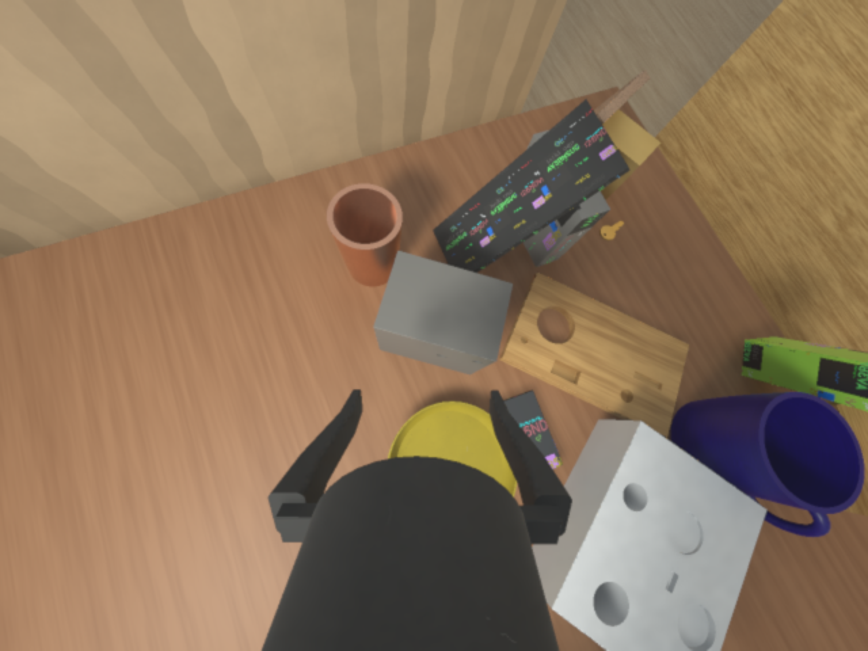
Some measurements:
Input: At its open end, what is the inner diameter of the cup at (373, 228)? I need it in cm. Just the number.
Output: 5.5
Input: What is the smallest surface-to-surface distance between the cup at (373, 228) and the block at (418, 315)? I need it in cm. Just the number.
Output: 1.2
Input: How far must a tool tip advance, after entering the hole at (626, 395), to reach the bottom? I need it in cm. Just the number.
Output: 0.9
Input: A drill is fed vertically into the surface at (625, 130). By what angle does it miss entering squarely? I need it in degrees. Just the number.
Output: 0
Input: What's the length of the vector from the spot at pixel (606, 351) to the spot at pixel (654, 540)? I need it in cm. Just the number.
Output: 17.7
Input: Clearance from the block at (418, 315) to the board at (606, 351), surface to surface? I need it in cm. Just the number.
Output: 2.8
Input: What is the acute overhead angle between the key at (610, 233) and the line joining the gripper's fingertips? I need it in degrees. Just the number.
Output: 51
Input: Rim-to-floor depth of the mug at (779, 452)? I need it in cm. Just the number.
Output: 9.4
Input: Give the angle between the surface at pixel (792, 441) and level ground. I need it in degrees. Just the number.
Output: 88
